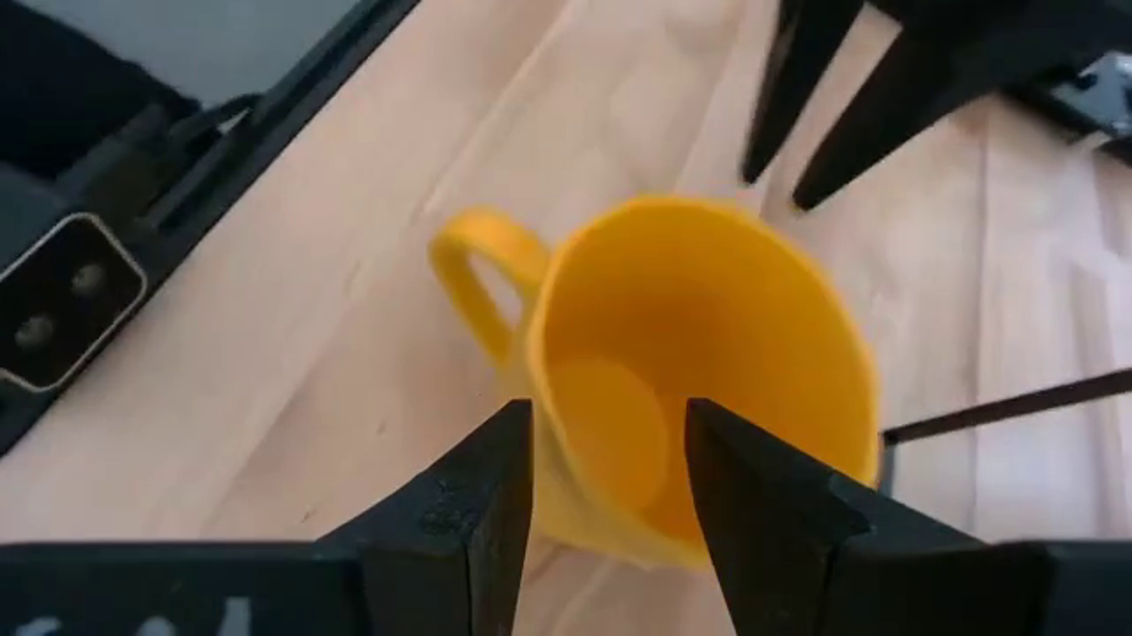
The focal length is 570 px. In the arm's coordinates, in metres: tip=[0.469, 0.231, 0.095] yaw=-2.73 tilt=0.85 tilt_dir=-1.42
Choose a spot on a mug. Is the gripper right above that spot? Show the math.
Mug: pixel (681, 310)
Where the gripper would land: (509, 496)
Offset right in the picture ~ 0.038 m
Offset up in the picture ~ 0.047 m
Picture right, in the arm's axes = (cos(yaw), sin(yaw)) = (cos(-2.73), sin(-2.73)) = (-0.916, -0.400)
Picture up, in the arm's axes = (-sin(yaw), cos(yaw)) = (0.400, -0.916)
Move = offset right * picture right + offset up * picture up = 0.038 * (-0.916, -0.400) + 0.047 * (0.400, -0.916) = (-0.016, -0.058) m
Goal = tip + move = (0.469, 0.231) + (-0.016, -0.058) = (0.453, 0.173) m
Length of the move = sqrt((-0.016)**2 + (-0.058)**2) = 0.060 m
Lined up (within 0.02 m)? 0.060 >= 0.02, so no
